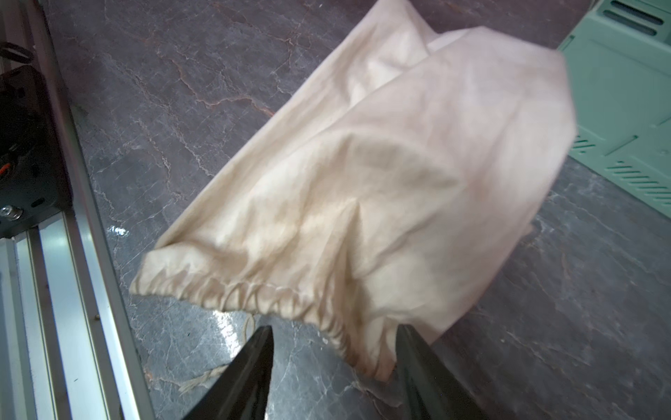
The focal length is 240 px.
**To get the tool pointing straight at the slotted green rack located at (609, 35), which way do I go and by how much (mm)? A rough figure will do. Count right and down as positive.**
+185, -113

**Please estimate how far the slotted green rack located at (609, 35) lies ahead of the gripper tips along its pointing axis. Give it in mm. A rough figure will do.**
127

